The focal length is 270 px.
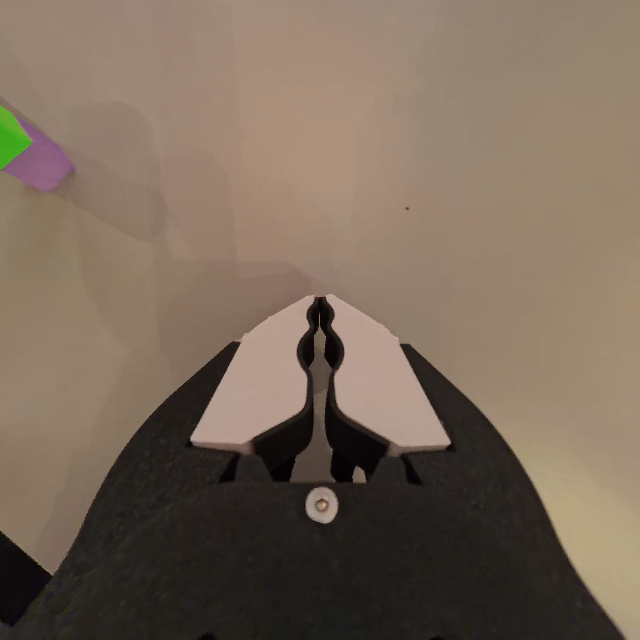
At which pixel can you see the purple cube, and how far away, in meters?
[45, 162], 0.166 meters

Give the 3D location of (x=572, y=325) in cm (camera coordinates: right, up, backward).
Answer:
(13.9, -0.3, -14.8)

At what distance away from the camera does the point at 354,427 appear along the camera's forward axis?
0.067 metres

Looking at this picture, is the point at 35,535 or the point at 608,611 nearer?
the point at 608,611

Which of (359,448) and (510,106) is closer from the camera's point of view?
(359,448)

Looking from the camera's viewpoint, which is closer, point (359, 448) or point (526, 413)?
point (359, 448)

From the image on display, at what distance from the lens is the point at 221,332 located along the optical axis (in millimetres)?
167

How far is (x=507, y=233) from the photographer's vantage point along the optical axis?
154 millimetres

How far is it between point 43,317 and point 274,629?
0.756 ft

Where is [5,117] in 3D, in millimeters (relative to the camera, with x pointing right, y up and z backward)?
(-172, 111, -147)

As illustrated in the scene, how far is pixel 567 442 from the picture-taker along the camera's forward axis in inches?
5.74

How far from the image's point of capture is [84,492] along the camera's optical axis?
169 mm

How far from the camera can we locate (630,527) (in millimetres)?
141

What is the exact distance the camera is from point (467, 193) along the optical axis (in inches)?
6.17

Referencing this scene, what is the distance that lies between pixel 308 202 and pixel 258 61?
3.90 inches

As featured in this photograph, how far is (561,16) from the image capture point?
0.510 ft

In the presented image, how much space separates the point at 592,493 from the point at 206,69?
33.8 centimetres

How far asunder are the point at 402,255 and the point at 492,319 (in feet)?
0.204
